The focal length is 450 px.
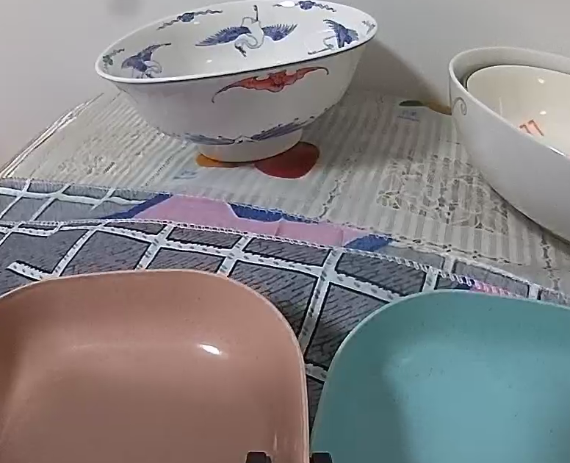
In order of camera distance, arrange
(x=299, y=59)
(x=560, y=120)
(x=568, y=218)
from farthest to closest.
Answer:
(x=560, y=120) → (x=299, y=59) → (x=568, y=218)

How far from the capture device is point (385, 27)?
1.097 ft

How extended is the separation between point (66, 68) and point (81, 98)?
42 millimetres

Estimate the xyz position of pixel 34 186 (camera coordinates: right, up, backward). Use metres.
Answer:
(-0.183, 0.044, -0.301)

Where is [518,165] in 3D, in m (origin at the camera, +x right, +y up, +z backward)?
(0.107, 0.036, -0.191)

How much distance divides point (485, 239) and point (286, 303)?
11.6 centimetres

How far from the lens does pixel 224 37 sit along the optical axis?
1.142 ft

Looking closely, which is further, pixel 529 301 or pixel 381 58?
pixel 381 58

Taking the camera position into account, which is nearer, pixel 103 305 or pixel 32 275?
pixel 103 305

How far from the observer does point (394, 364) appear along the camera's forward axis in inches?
6.10

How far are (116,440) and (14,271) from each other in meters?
0.13

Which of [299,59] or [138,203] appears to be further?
[138,203]

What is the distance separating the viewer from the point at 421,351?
6.23 inches

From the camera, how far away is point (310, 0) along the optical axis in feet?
1.07

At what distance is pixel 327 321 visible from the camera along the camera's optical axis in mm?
178

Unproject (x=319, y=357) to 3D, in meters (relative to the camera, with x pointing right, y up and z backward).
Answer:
(0.013, -0.048, -0.169)

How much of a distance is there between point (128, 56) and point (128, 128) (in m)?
0.08

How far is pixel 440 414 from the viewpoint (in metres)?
0.14

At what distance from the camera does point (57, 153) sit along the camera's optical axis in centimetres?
34.4

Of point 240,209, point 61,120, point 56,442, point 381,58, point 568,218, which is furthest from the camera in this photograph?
point 61,120

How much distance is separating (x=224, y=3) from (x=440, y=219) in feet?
0.81

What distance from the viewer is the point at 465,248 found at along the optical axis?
0.22m

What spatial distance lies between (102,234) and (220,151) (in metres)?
0.10
